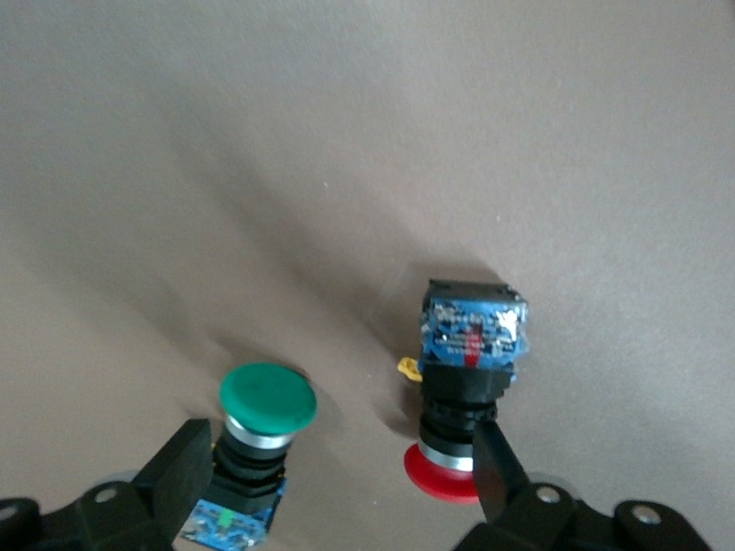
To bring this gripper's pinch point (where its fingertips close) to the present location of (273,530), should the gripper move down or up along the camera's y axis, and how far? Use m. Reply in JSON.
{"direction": "down", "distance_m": 0.059}

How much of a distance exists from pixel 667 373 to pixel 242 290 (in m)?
0.177

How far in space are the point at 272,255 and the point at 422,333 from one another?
6.9cm

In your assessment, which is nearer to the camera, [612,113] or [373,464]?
[612,113]

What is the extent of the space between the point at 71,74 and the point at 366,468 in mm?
203

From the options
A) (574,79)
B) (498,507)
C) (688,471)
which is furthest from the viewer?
(688,471)

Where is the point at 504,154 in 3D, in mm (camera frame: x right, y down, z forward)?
(49, -46, 163)

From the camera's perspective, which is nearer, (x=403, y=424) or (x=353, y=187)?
(x=353, y=187)

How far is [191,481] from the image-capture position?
13.5 centimetres

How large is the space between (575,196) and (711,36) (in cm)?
6.5

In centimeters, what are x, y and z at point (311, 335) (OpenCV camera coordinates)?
(-2.5, 2.3, 18.8)

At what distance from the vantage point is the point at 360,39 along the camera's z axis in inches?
6.20

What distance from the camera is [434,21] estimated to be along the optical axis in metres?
0.154

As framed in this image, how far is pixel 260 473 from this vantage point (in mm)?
176

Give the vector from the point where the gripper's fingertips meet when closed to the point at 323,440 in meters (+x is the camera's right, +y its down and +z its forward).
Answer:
(-0.011, 0.010, 0.036)

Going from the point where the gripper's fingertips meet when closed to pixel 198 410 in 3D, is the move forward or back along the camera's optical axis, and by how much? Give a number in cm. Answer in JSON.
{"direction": "forward", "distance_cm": 3.8}

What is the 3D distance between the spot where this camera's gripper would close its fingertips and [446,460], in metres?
0.038

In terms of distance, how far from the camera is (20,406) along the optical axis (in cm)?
21.0

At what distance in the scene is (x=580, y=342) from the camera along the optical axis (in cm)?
17.8

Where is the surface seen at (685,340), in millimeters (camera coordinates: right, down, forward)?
(124, 24, 175)

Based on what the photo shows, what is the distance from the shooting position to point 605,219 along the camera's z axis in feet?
0.544

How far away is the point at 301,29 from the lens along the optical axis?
0.158 m

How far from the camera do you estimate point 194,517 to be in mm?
182

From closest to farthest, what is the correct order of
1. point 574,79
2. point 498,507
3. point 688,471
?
point 498,507 < point 574,79 < point 688,471

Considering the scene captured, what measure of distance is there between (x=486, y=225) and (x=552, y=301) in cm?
4.1

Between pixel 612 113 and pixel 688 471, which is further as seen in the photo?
pixel 688 471

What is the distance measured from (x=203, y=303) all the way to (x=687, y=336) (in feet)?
0.646
